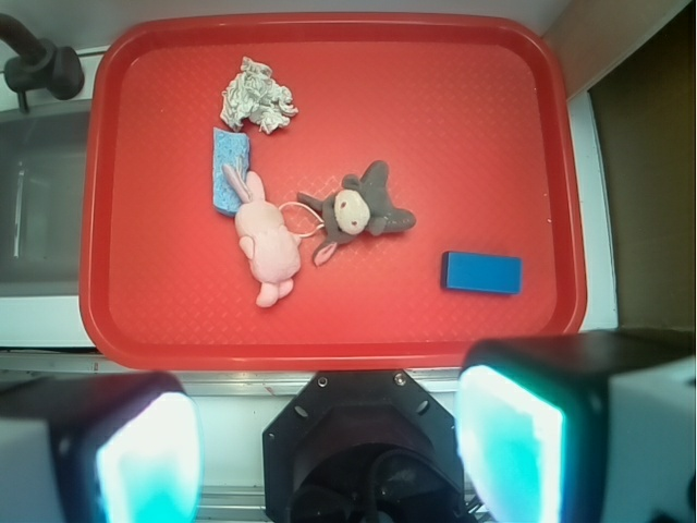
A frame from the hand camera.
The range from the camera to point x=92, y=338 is 27.7cm.
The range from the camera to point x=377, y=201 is 27.0cm.
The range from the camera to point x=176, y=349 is 28.5cm.
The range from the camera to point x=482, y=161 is 30.7cm.
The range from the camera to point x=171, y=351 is 28.3cm.
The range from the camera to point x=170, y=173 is 30.1cm.
